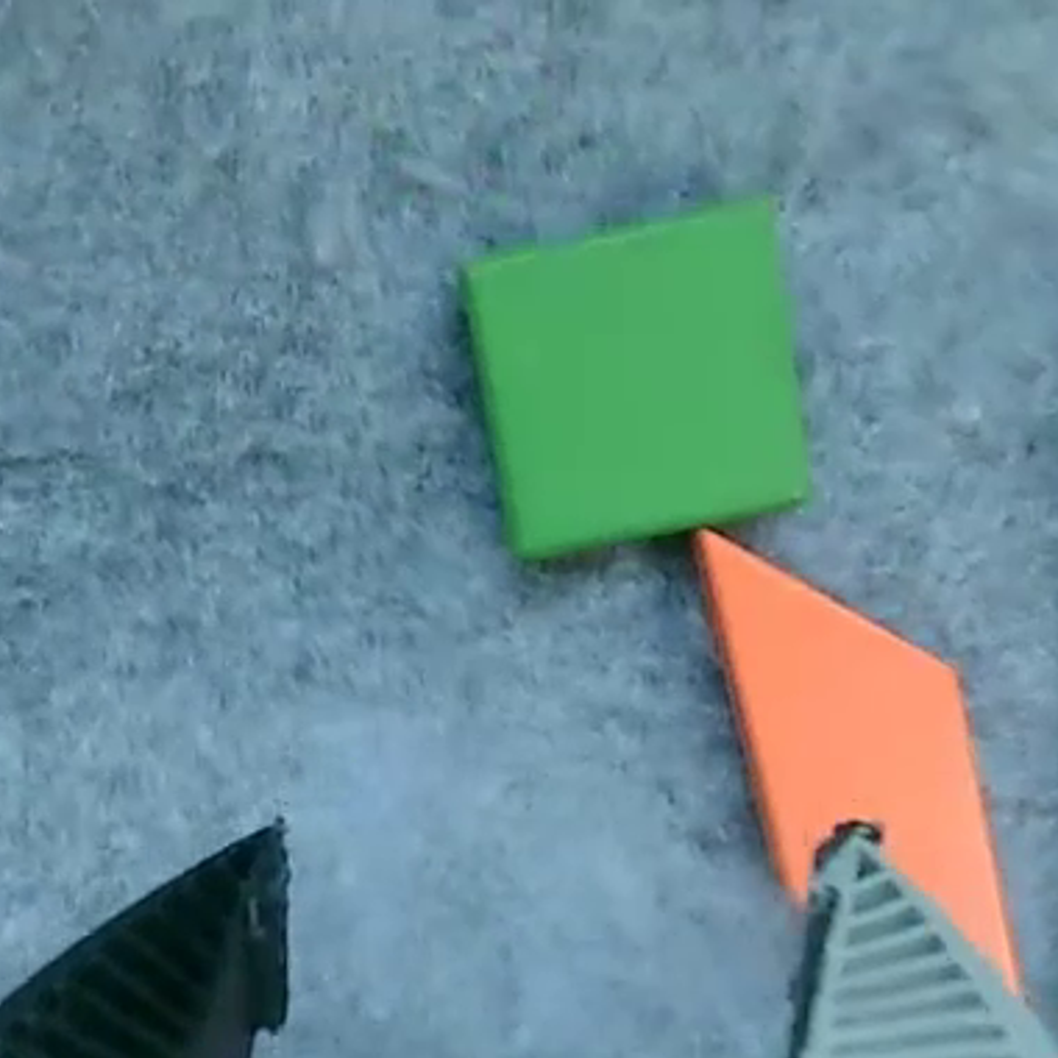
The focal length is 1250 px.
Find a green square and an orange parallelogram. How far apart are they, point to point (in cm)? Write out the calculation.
Green square: pixel (636, 349), depth ≈ 13.9 cm
Orange parallelogram: pixel (853, 722), depth ≈ 14.6 cm
Gap in the image plane ≈ 4.9 cm
Depth gap = 14.6 − 13.9 = 0.7 cm
Straight-line distance = √(gap in the image plane² + depth gap²) = √(4.9² + 0.7²) = 4.9 cm
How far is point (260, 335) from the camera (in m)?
0.151
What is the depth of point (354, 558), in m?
0.156
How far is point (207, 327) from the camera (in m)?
0.151
